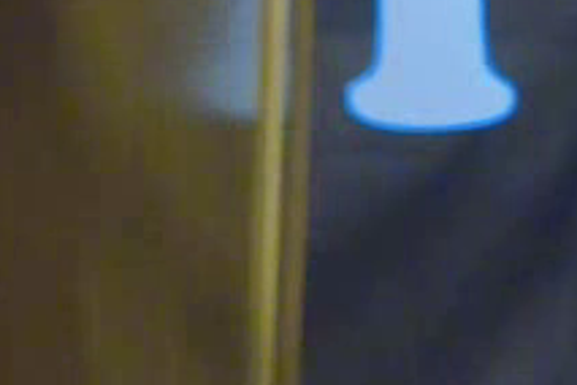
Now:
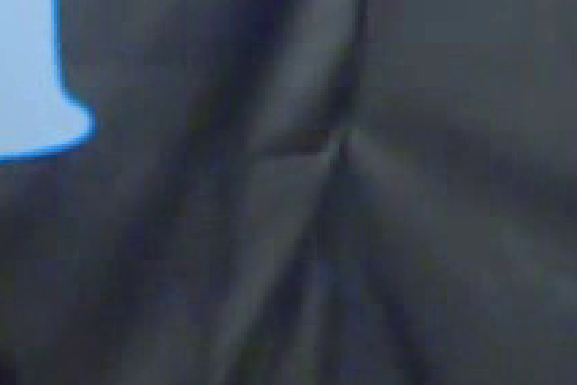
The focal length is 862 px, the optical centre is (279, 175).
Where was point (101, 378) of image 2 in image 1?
[484, 362]
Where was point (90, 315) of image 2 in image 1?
[483, 298]
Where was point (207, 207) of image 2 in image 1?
out of view
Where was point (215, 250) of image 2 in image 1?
out of view
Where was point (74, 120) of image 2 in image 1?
[498, 97]
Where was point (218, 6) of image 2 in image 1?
out of view
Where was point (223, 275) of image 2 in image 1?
out of view
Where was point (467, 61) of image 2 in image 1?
out of view
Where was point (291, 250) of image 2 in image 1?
out of view
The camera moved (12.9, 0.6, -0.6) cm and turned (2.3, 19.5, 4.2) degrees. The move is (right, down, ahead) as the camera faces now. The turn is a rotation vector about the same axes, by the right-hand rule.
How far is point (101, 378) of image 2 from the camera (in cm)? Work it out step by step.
In image 1: (484, 362)
Lens distortion: too large to triangulate
Estimated depth ≈ 96.6 cm
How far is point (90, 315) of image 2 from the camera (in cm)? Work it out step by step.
In image 1: (483, 298)
Lens distortion: too large to triangulate
Estimated depth ≈ 94.5 cm
